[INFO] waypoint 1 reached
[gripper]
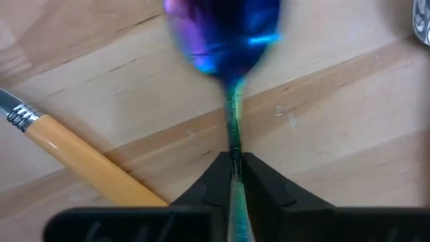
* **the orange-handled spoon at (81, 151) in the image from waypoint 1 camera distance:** 101 mm.
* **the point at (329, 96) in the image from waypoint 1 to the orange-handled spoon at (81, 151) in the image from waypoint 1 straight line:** 116 mm.
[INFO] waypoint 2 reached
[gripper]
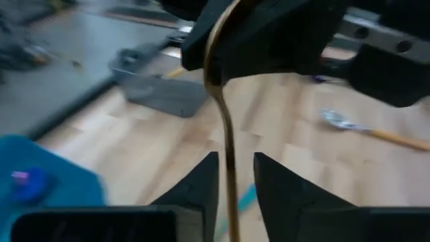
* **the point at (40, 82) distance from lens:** 2085 mm.
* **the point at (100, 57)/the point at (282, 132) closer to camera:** The point at (282, 132).
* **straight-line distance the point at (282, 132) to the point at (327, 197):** 357 mm.
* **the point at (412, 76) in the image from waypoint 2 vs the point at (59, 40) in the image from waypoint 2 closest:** The point at (412, 76) in the image from waypoint 2.
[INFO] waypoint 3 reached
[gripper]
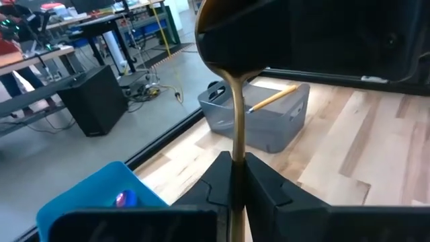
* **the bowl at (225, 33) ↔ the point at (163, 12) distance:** 4978 mm.
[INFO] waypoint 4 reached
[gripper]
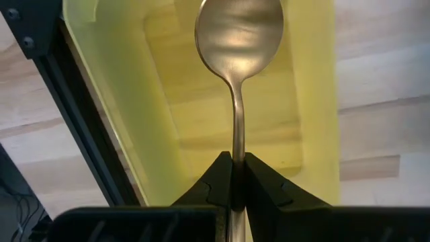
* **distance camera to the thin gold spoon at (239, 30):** 91 mm.
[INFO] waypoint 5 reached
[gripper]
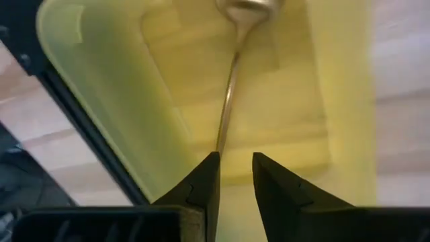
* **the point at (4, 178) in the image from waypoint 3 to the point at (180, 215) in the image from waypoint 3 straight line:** 2833 mm.
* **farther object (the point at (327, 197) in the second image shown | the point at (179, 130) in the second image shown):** The point at (179, 130) in the second image shown.
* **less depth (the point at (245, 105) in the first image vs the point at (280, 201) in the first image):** The point at (280, 201) in the first image.
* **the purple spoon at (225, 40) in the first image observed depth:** 86 mm.
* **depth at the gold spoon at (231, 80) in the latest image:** 156 mm.
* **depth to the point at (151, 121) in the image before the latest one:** 179 mm.
